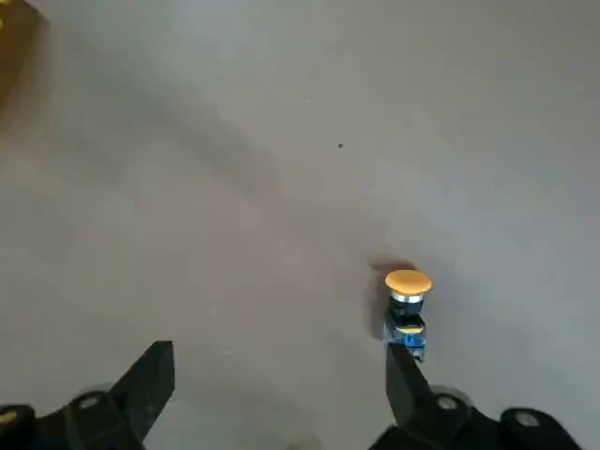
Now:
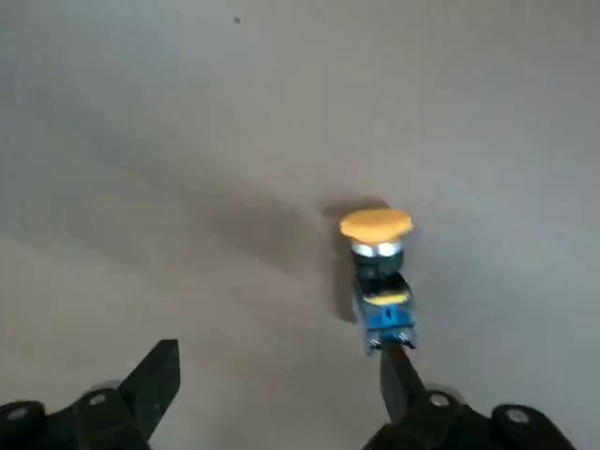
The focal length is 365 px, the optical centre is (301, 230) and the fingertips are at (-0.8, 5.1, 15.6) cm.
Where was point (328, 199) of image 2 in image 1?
[377, 259]
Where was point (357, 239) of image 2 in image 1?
[395, 290]
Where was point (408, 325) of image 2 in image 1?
[420, 346]
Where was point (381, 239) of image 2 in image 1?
[411, 293]
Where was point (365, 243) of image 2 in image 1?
[400, 293]
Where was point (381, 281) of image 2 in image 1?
[406, 318]
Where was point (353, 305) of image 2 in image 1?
[384, 330]
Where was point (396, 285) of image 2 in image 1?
[416, 322]
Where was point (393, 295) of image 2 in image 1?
[413, 328]
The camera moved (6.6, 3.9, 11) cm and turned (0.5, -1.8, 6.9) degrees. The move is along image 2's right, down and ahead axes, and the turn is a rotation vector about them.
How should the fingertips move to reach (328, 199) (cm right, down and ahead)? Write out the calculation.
Match in image 1: (377, 259)
Lens distortion: small
Corrected for the turn = (377, 259) rotated by (-0.5, 1.8, -6.9) degrees = (392, 252)
Shift in x = 392 - 328 = 64 px
Pixels from centre = 392 - 301 = 91 px
Depth = (focal length * move right - pixels from centre * move ahead) / shift = (365 * 6.6 - 91 * 11) / 64 = (2409 - 1001) / 64 = 1408 / 64 = 22.0 cm
Right of the camera = (x - centre x) * depth / focal length = (328 - 301) * 22.0 / 365 = 1.6 cm
Down from the camera = (y - centre y) * depth / focal length = (199 - 230) * 22.0 / 365 = -1.9 cm
Offset = (right, down, depth) - fingertips = (1.6, -1.9, 22.0) - (-0.8, 5.1, 15.6) = (2.4, -7.0, 6.4) cm
Between the fingers? no
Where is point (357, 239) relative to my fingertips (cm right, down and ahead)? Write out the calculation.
Match in image 1: (395, 290)
Lens distortion: small
Corrected for the turn = (395, 290) rotated by (-0.5, 1.8, -6.9) degrees = (414, 281)
Shift in x = 414 - 357 = 57 px
Pixels from centre = 414 - 301 = 113 px
Depth = (focal length * move right - pixels from centre * move ahead) / shift = (365 * 6.6 - 113 * 11) / 57 = (2409 - 1243) / 57 = 1166 / 57 = 20.5 cm
Right of the camera = (x - centre x) * depth / focal length = (357 - 301) * 20.5 / 365 = 3.1 cm
Down from the camera = (y - centre y) * depth / focal length = (239 - 230) * 20.5 / 365 = 0.5 cm
Offset = (right, down, depth) - fingertips = (3.1, 0.5, 20.5) - (-0.8, 5.1, 15.6) = (3.9, -4.6, 4.9) cm
Between the fingers? no
